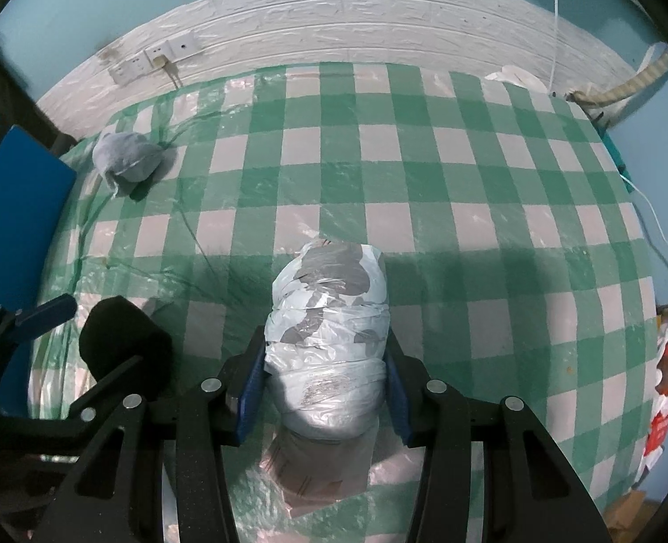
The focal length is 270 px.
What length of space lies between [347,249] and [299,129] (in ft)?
0.46

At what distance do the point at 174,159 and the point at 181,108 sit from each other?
0.205ft

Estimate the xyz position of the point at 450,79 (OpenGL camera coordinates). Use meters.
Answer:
(0.106, 0.171, -0.184)

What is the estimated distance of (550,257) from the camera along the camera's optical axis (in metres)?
0.15

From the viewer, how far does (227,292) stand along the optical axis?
0.16 m

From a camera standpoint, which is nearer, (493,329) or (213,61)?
(493,329)

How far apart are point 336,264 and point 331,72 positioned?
0.19 metres

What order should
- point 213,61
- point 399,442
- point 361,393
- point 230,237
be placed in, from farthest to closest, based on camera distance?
point 213,61, point 230,237, point 399,442, point 361,393

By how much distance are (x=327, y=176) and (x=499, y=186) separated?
12.9cm

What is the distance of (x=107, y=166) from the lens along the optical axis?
147 millimetres

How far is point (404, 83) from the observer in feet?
0.62

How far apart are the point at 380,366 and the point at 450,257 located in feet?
0.32

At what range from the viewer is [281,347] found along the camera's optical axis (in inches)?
3.59

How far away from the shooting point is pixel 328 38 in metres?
0.48

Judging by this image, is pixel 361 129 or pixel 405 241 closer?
pixel 405 241

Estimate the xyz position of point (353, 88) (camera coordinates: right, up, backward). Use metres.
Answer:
(0.018, 0.153, -0.193)

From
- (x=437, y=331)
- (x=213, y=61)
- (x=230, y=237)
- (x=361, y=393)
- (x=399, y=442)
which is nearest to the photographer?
(x=361, y=393)

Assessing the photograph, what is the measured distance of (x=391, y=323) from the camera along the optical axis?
0.497 ft

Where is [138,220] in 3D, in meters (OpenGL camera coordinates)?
(-0.160, 0.042, -0.181)

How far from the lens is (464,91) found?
7.24 inches

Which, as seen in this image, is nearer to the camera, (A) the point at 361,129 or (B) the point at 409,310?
(B) the point at 409,310

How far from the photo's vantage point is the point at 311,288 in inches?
3.75

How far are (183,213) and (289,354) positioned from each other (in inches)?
6.03
